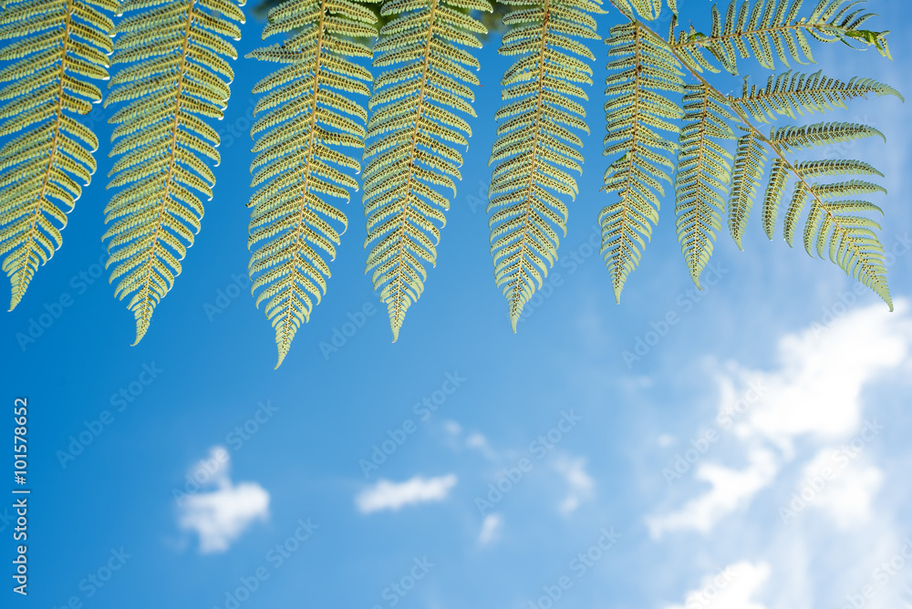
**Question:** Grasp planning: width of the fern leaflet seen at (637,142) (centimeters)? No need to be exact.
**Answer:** Something like 5 cm.

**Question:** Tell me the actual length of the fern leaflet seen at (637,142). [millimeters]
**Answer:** 180 mm.

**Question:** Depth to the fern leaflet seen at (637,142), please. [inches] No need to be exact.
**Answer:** Looks like 21 in.

